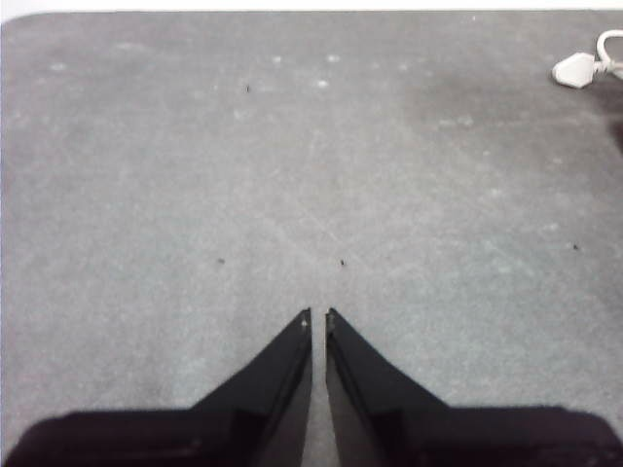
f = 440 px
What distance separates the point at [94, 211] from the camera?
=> Roughly 0.289 metres from the viewpoint.
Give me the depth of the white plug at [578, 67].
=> Maybe 0.448 metres.
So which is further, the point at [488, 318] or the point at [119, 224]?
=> The point at [119, 224] is the more distant one.
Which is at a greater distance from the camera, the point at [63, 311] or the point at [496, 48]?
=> The point at [496, 48] is the farther one.
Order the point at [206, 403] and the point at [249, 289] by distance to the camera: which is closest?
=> The point at [206, 403].
